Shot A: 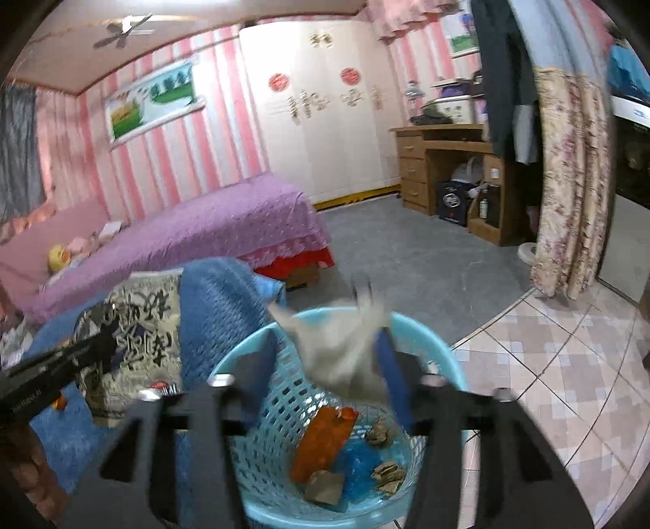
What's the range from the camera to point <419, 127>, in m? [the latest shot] Its depth is about 1.5 metres.
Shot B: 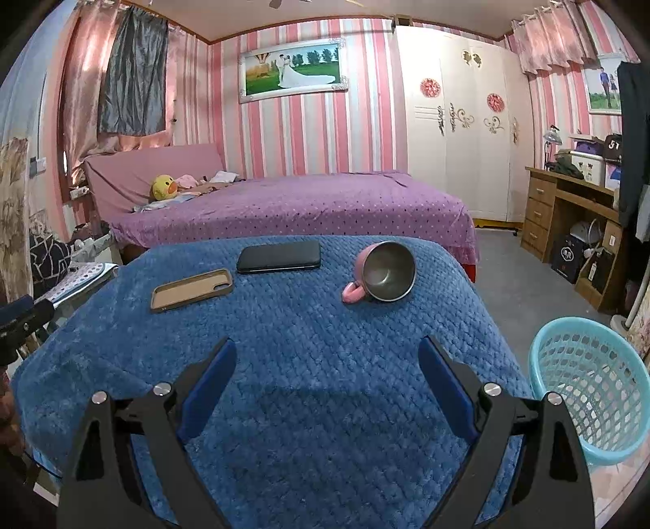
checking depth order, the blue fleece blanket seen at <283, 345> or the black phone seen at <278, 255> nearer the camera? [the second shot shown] The closer one is the blue fleece blanket.
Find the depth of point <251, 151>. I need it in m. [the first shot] Somewhere near 2.6 metres.
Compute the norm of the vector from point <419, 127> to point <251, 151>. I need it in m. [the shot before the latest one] Close to 1.9 metres.
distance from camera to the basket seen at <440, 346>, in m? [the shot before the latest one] 0.2 metres.
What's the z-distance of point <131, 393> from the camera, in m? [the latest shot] 0.2 metres.
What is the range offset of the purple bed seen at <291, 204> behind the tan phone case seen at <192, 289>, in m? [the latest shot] About 0.7 metres.
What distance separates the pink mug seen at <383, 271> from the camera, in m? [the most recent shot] The pink mug seen at <383, 271> sits about 0.3 metres away.
